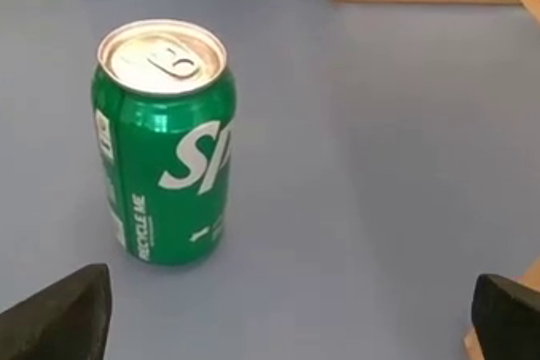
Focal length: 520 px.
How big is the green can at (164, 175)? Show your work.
True size ~ 12.8 cm
Endpoints: (164, 19), (164, 265)
Apparent size = 265 - 19 = 246 px
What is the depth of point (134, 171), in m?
0.23
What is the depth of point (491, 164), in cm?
37.7
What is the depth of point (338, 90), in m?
0.42
